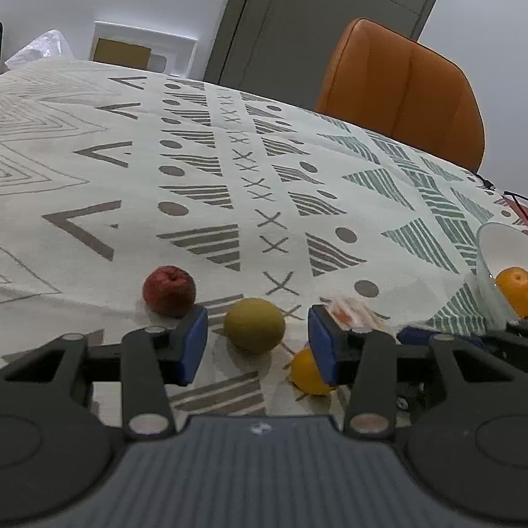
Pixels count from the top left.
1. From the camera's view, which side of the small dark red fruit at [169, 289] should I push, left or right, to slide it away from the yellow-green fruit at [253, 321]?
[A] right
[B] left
A
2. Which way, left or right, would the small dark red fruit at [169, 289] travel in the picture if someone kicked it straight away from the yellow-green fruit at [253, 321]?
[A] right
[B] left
B
